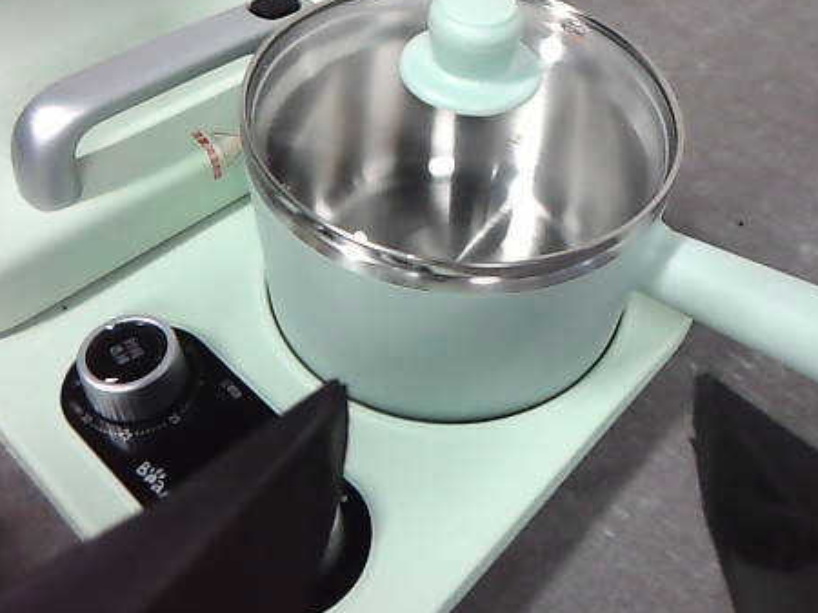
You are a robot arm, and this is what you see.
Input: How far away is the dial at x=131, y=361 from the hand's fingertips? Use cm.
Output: 21.3 centimeters
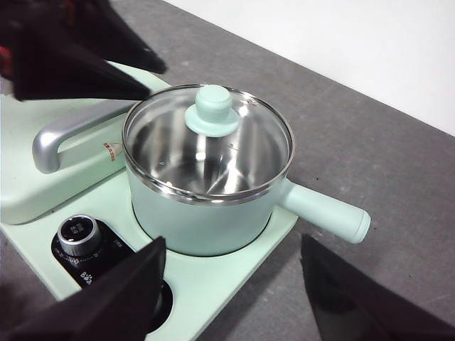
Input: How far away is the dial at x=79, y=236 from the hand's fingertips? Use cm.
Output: 21.1 centimeters
